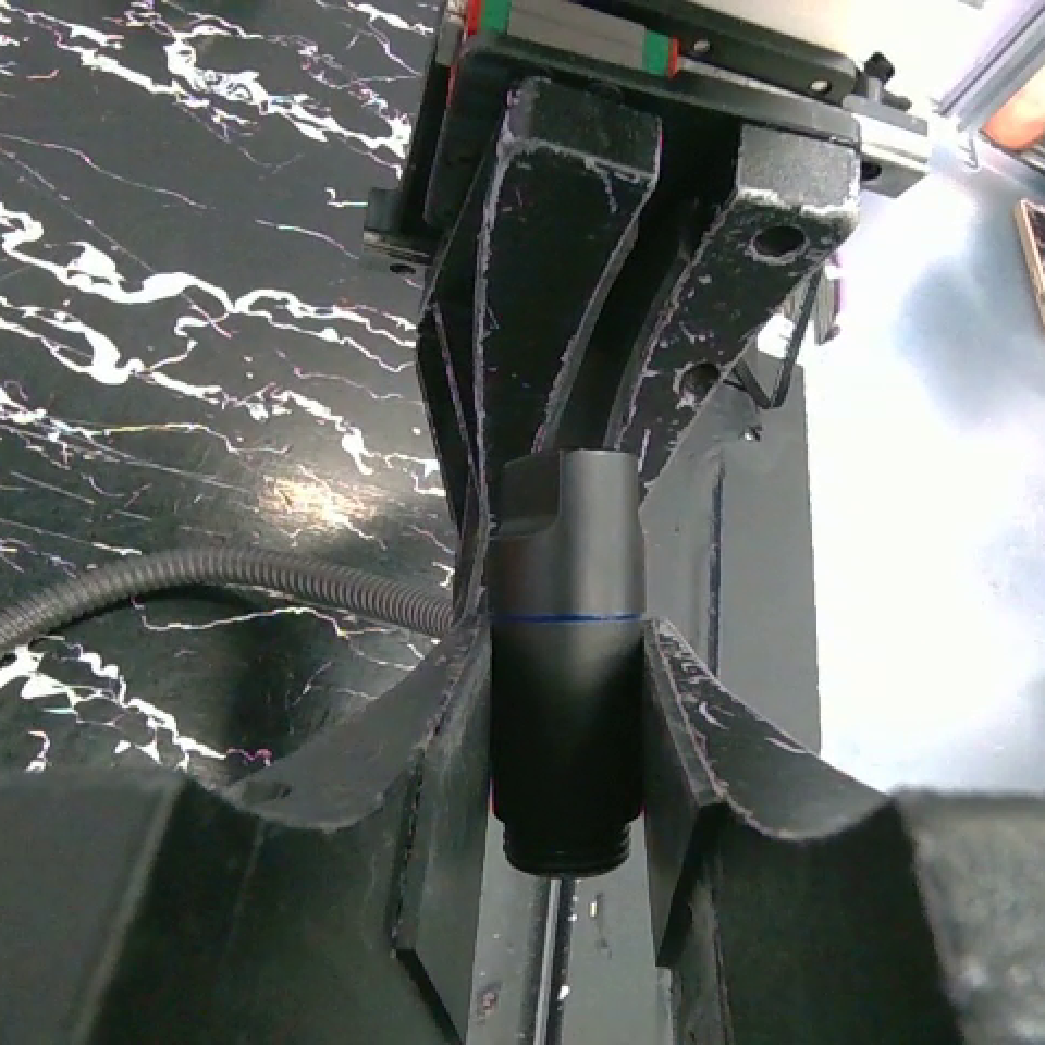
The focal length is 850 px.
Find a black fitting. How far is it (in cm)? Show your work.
Position in the image: (564, 571)
Edge pixels: (566, 451), (566, 876)
Apparent size = 876 - 451 = 425 px
Actual size: about 6.3 cm
Depth = focal length * actual size / apparent size = 850 * 6.3 / 425 = 12.6 cm
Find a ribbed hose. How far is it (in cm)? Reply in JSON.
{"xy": [303, 578], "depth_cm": 33.4}
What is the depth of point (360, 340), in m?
0.391
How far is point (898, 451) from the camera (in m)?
0.517
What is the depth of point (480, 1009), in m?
0.310
